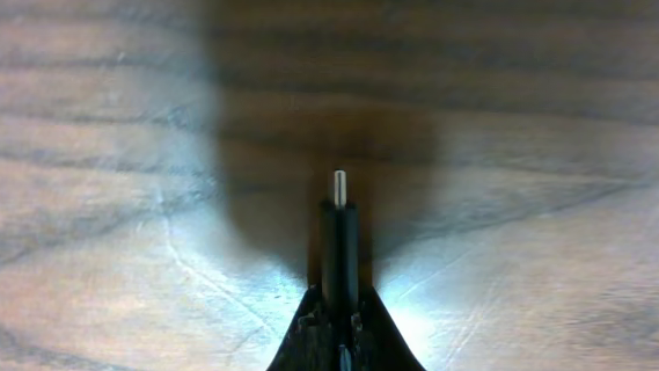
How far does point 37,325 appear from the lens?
0.342ft

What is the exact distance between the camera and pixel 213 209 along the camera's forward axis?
0.084 m

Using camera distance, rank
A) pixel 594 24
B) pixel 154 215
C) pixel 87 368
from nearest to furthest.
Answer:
1. pixel 594 24
2. pixel 154 215
3. pixel 87 368

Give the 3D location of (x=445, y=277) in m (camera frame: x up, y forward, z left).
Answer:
(-0.022, 0.091, -0.028)

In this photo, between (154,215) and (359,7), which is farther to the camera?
(154,215)

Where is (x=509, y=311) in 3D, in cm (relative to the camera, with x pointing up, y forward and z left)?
(-3.2, 9.6, -4.6)

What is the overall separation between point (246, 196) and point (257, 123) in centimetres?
1.7

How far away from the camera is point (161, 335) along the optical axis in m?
0.104

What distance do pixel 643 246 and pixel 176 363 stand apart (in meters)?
0.126

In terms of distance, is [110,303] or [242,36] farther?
[110,303]

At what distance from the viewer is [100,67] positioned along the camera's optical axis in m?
0.070

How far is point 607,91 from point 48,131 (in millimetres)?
110

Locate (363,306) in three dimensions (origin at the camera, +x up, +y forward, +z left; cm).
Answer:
(-2.7, 8.4, -0.7)

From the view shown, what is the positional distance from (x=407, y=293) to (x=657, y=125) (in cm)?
6.3

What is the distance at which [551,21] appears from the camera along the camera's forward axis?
0.210 ft

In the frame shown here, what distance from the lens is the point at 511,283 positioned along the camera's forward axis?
0.300ft

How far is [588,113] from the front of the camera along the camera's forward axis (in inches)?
2.80

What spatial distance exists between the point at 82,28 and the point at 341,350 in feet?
0.246

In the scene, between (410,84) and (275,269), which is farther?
(275,269)

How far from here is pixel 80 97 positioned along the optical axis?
0.073 metres

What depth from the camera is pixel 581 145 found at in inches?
2.92

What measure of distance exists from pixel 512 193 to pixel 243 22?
2.50 inches

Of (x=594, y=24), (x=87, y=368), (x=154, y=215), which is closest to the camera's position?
(x=594, y=24)
